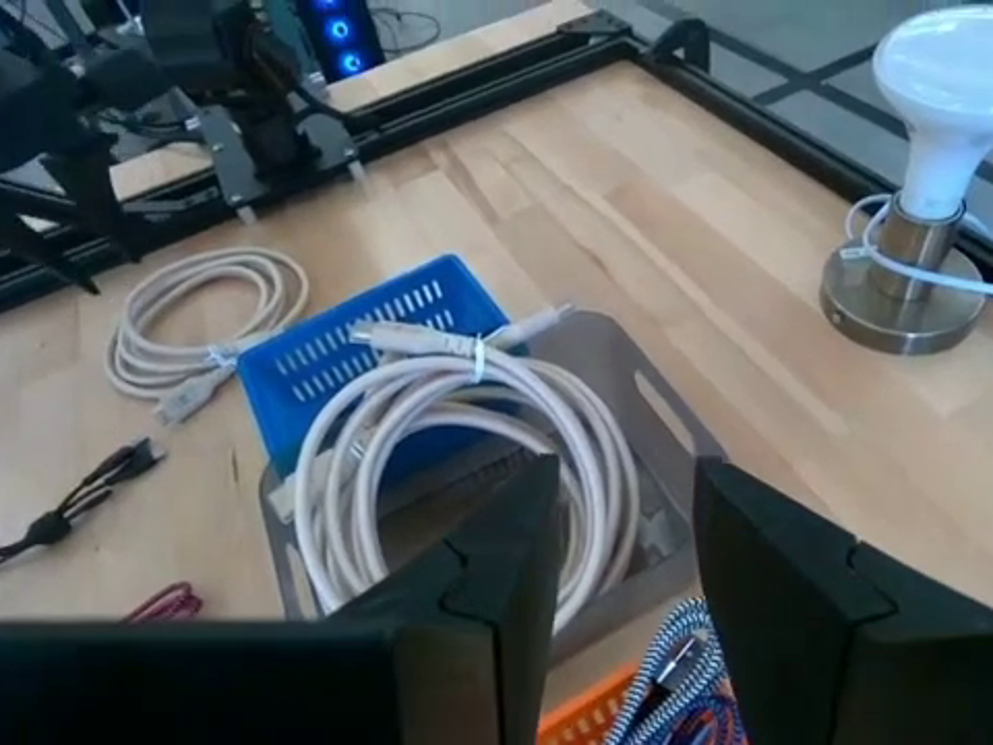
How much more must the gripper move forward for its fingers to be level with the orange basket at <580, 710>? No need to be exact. Approx. 10 cm.
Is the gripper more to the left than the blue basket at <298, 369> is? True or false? false
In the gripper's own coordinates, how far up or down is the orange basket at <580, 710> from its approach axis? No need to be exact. Roughly 16 cm down.
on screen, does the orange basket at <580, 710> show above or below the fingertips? The orange basket at <580, 710> appears below the fingertips in the shot.
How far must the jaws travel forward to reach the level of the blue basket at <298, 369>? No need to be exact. About 31 cm.
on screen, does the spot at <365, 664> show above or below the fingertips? The spot at <365, 664> appears below the fingertips in the image.
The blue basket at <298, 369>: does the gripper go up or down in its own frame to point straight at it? Move down.
